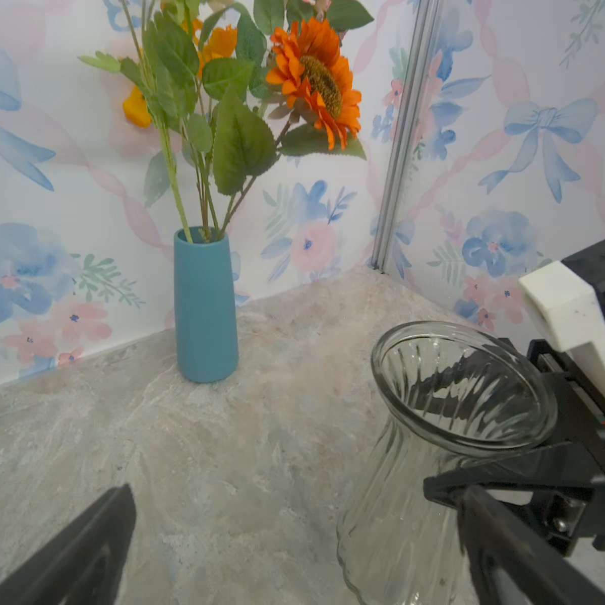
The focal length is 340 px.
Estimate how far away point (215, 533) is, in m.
0.364
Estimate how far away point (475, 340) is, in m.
0.232
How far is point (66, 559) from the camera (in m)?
0.068
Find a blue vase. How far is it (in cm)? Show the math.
Position in the image: (207, 345)
Edge pixels: (201, 232), (209, 382)
Size in the image = √((209 - 201)² + (382 - 232)²) = 150 px
Physical size ≈ 21.4 cm
Distance = focal length × physical size / size in the image = 340 × 21.4 / 150 = 48.5 cm
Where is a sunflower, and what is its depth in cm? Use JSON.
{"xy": [311, 72], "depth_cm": 28.1}
